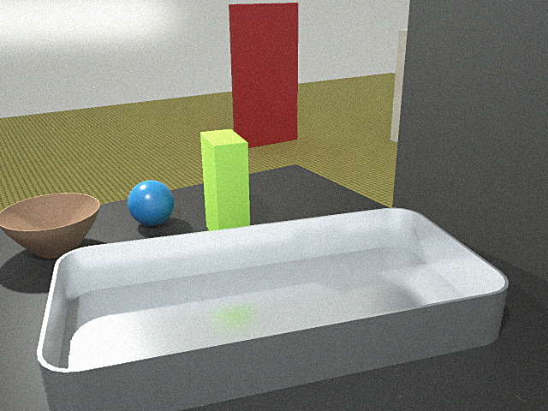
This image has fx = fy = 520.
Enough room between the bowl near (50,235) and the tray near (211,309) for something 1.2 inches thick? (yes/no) yes
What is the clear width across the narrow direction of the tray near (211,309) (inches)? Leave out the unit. 7.0
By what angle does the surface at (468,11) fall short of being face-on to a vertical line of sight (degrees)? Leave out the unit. 90
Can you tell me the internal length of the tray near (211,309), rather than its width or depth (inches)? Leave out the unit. 14.3
